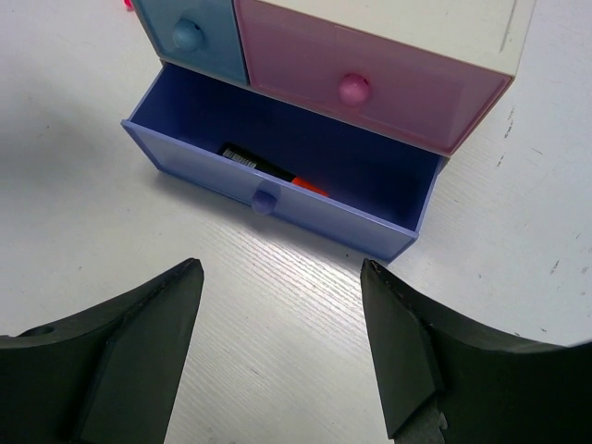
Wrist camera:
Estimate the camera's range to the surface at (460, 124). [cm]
21.5 centimeters
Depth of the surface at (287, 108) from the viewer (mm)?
352 millimeters
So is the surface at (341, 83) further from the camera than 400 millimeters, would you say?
no
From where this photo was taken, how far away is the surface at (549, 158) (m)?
0.334 meters
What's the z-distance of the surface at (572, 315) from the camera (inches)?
11.4 inches
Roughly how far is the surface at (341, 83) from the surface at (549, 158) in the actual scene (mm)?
241 millimeters
